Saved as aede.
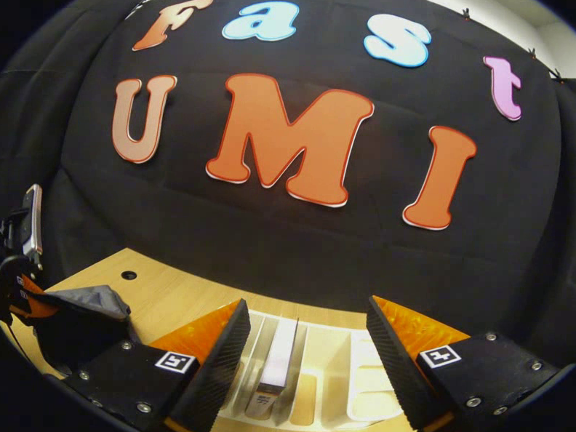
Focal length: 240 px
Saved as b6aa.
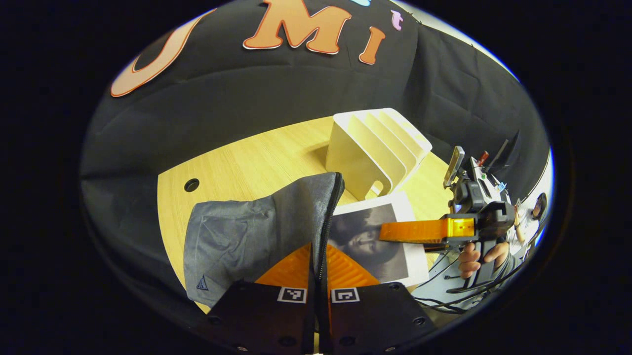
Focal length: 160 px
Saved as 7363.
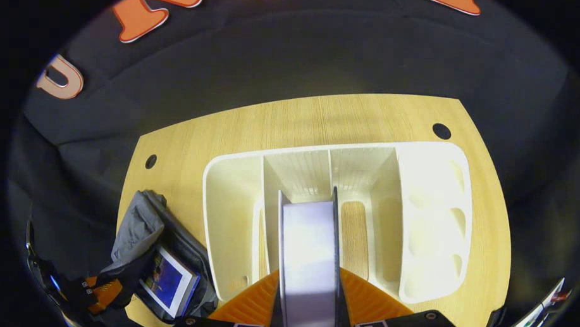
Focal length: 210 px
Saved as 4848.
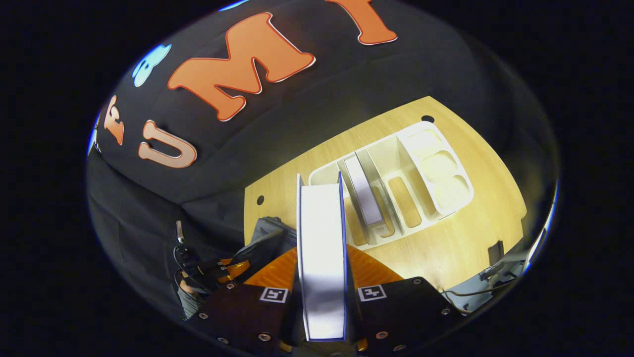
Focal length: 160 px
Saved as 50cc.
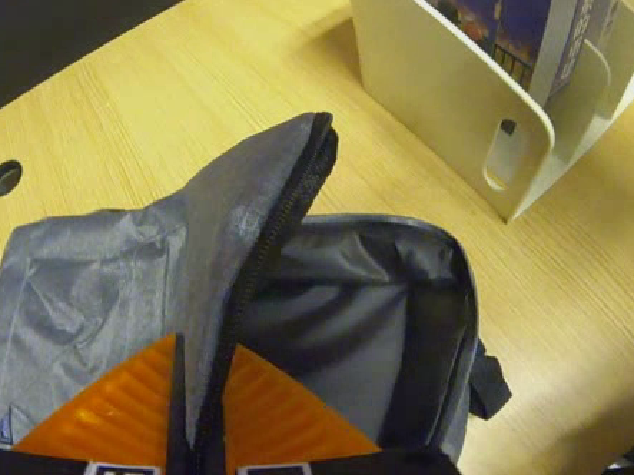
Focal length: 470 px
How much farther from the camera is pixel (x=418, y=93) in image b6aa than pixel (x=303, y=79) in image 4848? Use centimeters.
40.3 centimeters

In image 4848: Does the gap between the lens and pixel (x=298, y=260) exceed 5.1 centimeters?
yes

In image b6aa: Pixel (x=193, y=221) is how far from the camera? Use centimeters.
27.4 centimeters

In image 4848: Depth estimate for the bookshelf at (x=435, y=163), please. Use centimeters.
27.7 centimeters

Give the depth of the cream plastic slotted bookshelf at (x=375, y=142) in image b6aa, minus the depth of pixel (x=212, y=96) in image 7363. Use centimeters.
-9.4 centimeters

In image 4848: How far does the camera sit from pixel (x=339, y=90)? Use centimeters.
43.9 centimeters

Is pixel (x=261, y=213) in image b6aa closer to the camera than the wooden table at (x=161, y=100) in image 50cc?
yes

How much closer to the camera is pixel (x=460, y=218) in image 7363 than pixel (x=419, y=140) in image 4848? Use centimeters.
13.0 centimeters

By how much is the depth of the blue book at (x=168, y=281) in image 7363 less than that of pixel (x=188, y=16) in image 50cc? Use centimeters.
22.7 centimeters

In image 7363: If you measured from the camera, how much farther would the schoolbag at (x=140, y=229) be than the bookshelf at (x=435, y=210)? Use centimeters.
19.3 centimeters

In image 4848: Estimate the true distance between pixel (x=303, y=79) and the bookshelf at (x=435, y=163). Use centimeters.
43.1 centimeters

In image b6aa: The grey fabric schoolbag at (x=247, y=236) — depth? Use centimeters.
28.0 centimeters

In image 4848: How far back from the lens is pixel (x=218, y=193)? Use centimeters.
79.2 centimeters

